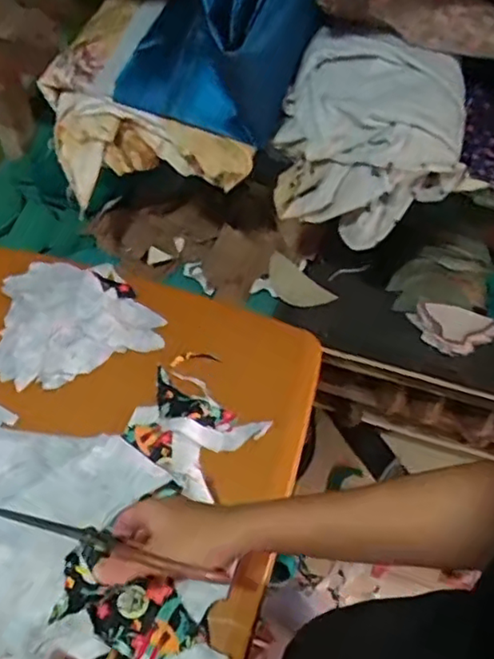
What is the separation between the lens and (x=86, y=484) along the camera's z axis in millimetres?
584

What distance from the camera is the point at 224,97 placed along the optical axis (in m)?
0.66

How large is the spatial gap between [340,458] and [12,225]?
824 millimetres

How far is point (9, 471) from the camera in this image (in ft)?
1.94

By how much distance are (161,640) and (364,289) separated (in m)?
0.55

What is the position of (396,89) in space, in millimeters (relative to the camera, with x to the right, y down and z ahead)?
(146, -235, 615)

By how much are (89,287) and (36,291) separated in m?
0.07

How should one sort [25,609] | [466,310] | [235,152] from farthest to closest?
[466,310] > [235,152] > [25,609]

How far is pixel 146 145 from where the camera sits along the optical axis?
2.373 feet

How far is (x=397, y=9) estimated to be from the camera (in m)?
0.62

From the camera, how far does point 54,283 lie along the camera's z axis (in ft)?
2.51

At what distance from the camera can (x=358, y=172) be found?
2.134ft

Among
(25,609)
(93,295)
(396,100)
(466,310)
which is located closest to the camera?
(25,609)

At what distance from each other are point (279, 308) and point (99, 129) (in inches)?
13.48

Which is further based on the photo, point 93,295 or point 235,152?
point 93,295

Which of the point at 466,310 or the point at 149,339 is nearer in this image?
the point at 149,339

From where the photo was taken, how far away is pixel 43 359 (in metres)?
0.69

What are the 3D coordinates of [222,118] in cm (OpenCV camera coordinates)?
(-2.6, -22.6, 66.6)

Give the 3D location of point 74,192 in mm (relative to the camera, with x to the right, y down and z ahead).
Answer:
(-206, -163, 738)

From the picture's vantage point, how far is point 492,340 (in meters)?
0.84

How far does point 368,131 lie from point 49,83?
357 mm

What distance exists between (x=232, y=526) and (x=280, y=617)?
87.4 cm
